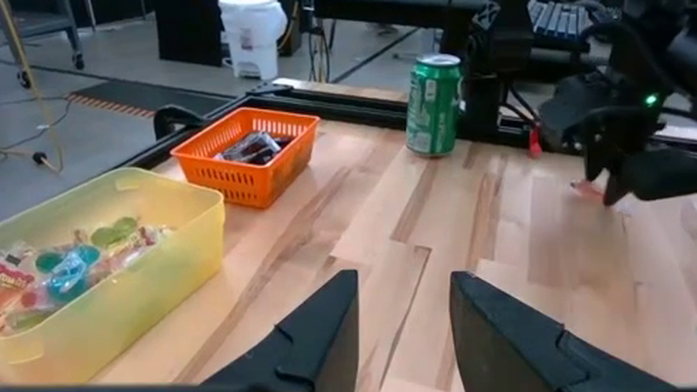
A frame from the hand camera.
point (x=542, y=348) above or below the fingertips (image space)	Below
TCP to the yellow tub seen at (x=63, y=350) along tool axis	13.1cm
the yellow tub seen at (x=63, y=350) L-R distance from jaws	Left: 19.2cm
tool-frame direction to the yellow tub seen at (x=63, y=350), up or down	Down
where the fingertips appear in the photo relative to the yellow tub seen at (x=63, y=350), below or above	Above
